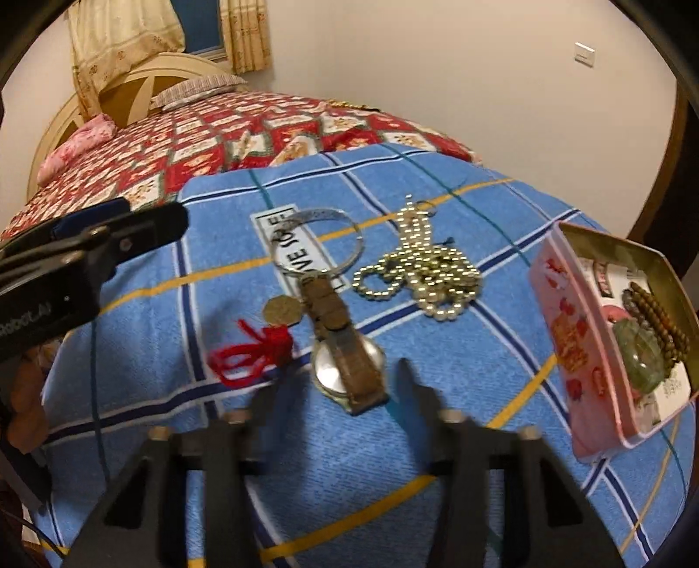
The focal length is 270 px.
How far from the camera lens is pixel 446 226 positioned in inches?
7.71

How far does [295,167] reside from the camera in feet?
0.786

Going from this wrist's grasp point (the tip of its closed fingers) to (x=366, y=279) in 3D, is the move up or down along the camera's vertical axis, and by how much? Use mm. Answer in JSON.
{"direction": "up", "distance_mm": 48}

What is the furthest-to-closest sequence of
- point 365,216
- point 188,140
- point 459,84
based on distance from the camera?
point 459,84, point 188,140, point 365,216

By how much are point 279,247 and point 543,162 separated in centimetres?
128.2

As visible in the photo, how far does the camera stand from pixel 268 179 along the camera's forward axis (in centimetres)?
22.5

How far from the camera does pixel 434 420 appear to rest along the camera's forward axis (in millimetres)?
69

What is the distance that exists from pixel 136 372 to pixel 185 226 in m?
0.085

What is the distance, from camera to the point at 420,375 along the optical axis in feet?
0.407

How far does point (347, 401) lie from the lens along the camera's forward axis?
11.3cm

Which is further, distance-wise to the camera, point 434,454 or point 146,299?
point 146,299

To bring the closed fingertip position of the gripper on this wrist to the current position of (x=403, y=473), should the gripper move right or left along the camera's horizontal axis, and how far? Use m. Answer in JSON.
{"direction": "right", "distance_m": 0.025}

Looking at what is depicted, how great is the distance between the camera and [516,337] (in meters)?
0.135

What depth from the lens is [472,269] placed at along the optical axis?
0.514 ft

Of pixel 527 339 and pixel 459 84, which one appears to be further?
pixel 459 84

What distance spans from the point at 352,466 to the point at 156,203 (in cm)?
32.7

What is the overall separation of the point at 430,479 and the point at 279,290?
131mm

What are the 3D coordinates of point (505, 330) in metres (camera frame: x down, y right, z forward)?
(0.019, 0.098, 0.138)

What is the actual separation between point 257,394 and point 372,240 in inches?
5.40

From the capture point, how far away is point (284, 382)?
0.305 feet

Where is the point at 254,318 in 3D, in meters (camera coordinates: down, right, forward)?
(0.011, -0.049, 0.144)

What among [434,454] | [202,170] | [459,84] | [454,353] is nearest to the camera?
[434,454]

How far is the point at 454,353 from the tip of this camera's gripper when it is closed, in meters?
0.059

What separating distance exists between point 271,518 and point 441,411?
0.078 meters

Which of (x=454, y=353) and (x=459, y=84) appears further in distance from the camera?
(x=459, y=84)

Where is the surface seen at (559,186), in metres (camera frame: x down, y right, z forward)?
(-0.499, 0.975, 0.821)

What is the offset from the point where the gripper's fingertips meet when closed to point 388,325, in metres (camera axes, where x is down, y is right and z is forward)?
(-0.022, 0.024, 0.014)
